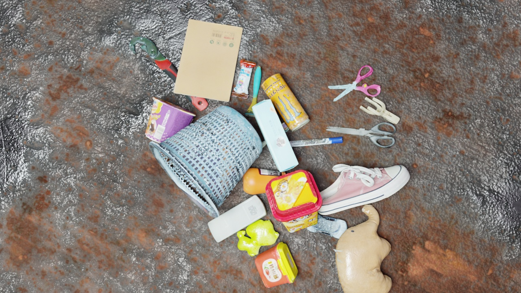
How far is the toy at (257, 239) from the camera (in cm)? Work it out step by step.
Opposite edges: (238, 249), (273, 226)
Physical span ≈ 10.4 cm
Span in pixels = sqrt((273 - 238)^2 + (249 - 226)^2) = 42 px
Focal length ≈ 370 px
Depth = focal length * physical span / span in pixels = 370 * 10.4 / 42 = 91.6 cm
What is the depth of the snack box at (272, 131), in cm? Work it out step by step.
Opposite edges: (260, 102), (289, 170)
Physical span ≈ 18.1 cm
Span in pixels = sqrt((289 - 260)^2 + (170 - 102)^2) = 74 px
Depth = focal length * physical span / span in pixels = 370 * 18.1 / 74 = 90.5 cm
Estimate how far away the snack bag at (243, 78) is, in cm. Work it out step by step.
Opposite edges: (248, 60), (239, 97)
Physical span ≈ 9.7 cm
Span in pixels = sqrt((248 - 239)^2 + (97 - 60)^2) = 38 px
Depth = focal length * physical span / span in pixels = 370 * 9.7 / 38 = 94.4 cm
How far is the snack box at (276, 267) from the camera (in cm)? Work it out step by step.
Opposite edges: (273, 246), (290, 283)
Physical span ≈ 9.9 cm
Span in pixels = sqrt((290 - 273)^2 + (283 - 246)^2) = 41 px
Depth = focal length * physical span / span in pixels = 370 * 9.9 / 41 = 89.3 cm
